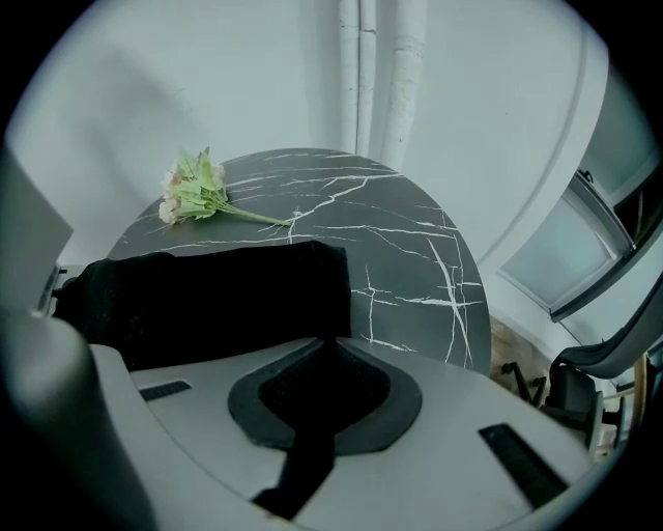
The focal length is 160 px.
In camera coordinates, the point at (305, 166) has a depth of 31 cm.
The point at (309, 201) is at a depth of 22 cm.
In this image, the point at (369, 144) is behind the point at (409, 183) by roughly 23 cm.
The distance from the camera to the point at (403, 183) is 25 cm.
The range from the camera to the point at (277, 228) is 19 cm.
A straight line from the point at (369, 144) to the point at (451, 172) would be 33 cm long.
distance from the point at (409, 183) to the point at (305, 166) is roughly 22 cm
